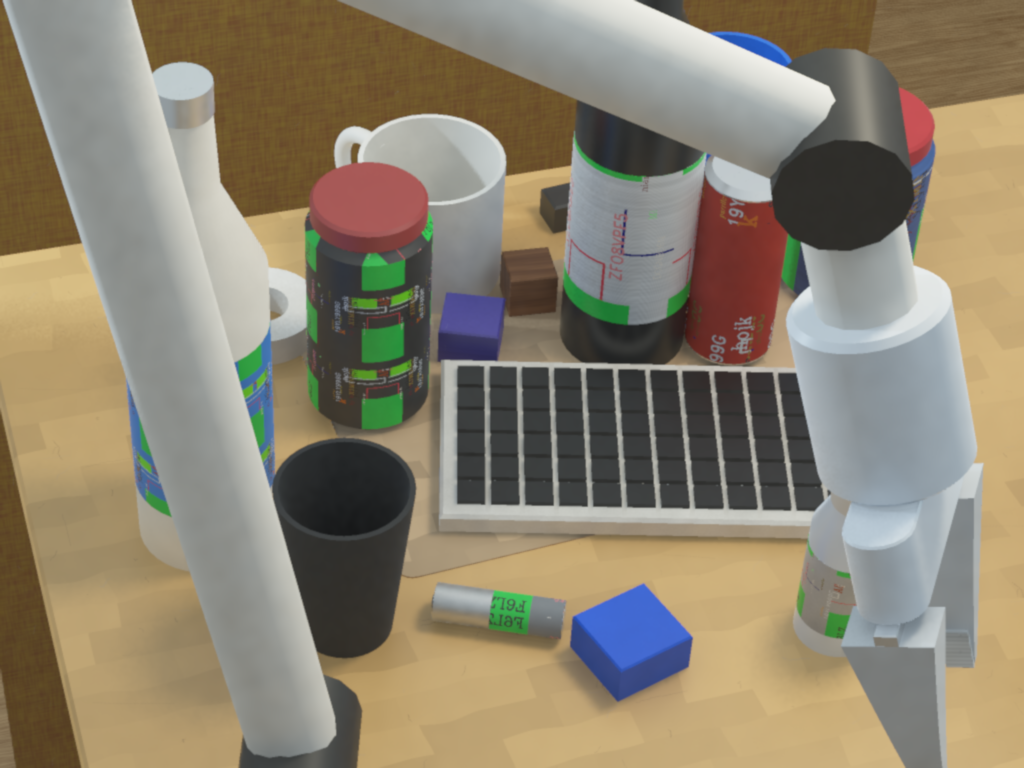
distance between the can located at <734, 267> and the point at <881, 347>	1.5 feet
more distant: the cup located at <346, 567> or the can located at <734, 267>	the can
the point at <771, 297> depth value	4.7 feet
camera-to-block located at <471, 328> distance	4.7 feet
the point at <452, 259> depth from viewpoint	4.8 feet
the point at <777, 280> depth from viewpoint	4.7 feet
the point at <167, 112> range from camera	3.7 feet
